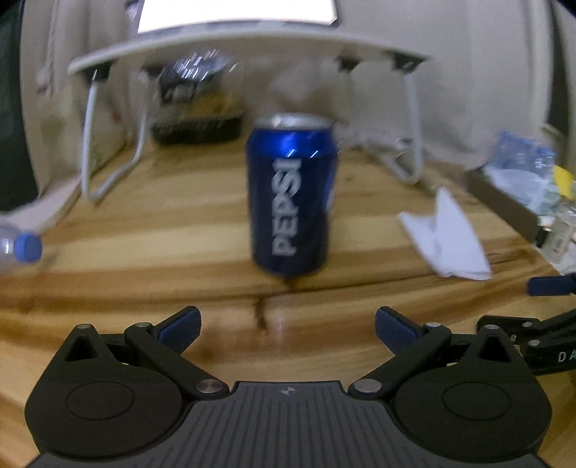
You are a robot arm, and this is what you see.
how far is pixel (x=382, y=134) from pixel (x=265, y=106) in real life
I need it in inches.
~12.5 inches
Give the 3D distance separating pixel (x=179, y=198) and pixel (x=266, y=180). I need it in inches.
~7.8 inches
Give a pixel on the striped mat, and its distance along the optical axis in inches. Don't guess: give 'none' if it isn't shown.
none
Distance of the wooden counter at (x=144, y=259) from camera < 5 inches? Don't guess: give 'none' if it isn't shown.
No
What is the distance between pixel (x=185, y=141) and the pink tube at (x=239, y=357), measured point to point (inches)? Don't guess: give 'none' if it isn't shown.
none
